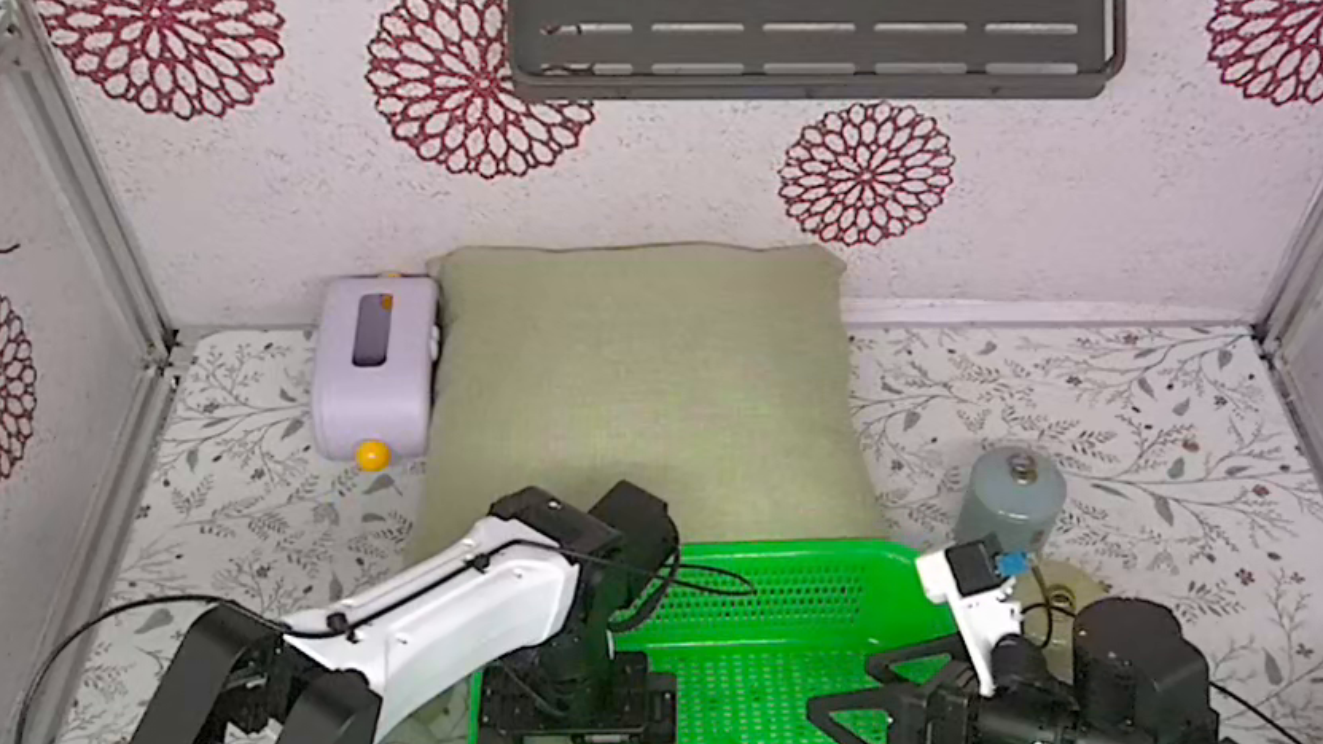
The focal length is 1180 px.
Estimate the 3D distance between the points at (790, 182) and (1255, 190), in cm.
45.7
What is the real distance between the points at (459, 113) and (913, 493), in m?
0.551
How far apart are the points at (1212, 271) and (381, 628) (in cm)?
103.0
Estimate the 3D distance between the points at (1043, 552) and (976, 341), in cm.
26.8
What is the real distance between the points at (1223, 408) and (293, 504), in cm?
91.2
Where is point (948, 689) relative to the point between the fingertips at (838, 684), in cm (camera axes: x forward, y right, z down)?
-9.0, 5.1, -1.5
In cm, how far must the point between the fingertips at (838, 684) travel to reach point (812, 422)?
28.5
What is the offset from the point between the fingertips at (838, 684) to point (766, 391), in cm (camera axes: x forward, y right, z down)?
23.4, -2.7, -20.5
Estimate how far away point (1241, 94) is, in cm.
109.1
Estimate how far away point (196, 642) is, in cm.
51.1
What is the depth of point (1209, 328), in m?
1.257
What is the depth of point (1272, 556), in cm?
106.5
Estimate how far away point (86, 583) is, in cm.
109.4
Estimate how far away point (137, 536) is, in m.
1.098
